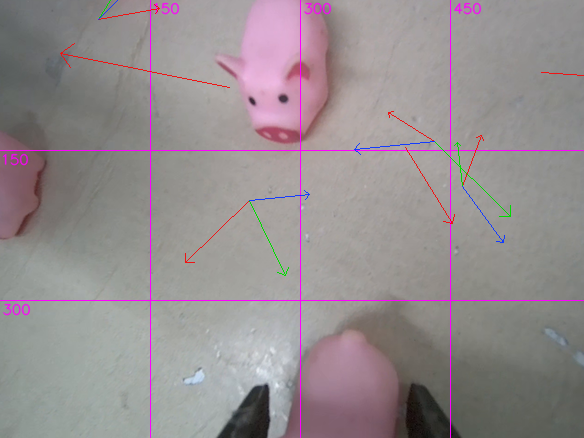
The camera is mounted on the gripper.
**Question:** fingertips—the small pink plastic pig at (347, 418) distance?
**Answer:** 0.6 inches

